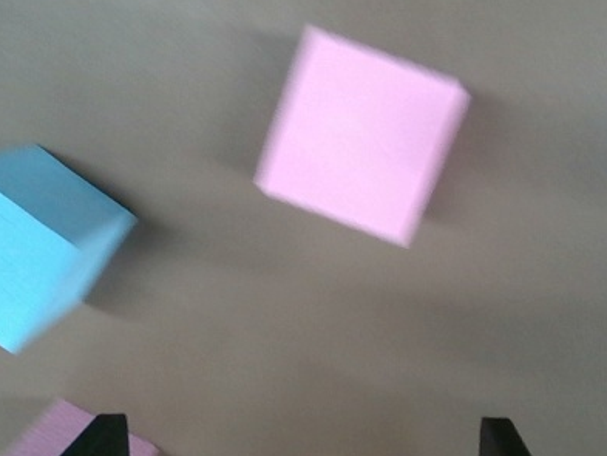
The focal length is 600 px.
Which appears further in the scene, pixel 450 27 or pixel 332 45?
pixel 450 27

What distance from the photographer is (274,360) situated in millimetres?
317

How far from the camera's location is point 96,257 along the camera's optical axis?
0.297 metres

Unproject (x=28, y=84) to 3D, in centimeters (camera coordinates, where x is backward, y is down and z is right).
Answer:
(-29.5, -6.9, -13.2)

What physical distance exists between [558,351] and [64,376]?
26.4 cm

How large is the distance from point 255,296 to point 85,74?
13.5cm

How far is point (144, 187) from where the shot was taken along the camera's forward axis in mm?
302

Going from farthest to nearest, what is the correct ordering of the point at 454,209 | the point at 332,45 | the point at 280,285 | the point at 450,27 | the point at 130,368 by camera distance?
1. the point at 130,368
2. the point at 280,285
3. the point at 454,209
4. the point at 450,27
5. the point at 332,45

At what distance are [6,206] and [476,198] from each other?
0.205m

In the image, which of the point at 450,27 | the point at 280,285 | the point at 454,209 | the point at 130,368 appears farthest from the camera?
the point at 130,368

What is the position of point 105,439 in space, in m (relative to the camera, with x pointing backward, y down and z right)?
(-0.140, 0.049, -0.045)

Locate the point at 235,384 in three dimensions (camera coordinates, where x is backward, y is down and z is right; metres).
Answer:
(-0.323, 0.083, -0.036)

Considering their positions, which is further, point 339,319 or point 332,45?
point 339,319

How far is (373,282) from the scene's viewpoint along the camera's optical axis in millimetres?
299

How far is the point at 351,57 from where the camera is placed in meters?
0.215

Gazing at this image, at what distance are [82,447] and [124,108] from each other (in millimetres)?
193

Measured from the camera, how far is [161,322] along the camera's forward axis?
0.320 metres

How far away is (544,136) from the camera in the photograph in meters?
0.270

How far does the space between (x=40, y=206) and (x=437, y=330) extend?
19.4 centimetres

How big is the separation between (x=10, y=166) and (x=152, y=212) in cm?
6.6

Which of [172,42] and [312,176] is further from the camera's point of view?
[172,42]

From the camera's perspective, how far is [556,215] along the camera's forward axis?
0.914ft

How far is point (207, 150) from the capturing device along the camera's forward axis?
29.2cm
